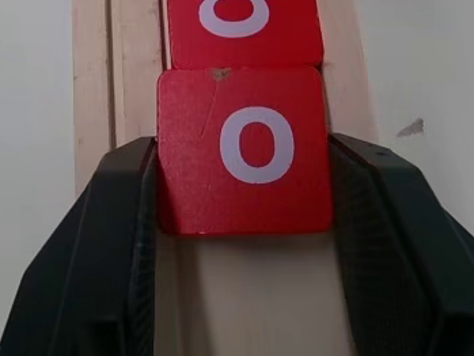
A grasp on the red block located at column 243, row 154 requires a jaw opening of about three centimetres.
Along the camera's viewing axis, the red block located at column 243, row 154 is nine centimetres out.
